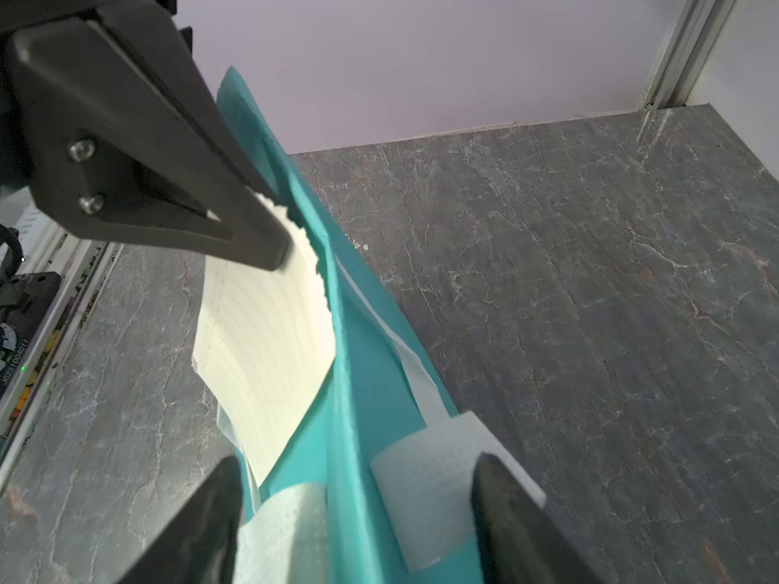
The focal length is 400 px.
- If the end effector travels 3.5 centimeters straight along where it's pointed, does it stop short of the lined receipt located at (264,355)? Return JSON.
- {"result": true}
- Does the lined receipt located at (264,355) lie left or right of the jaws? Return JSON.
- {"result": "left"}
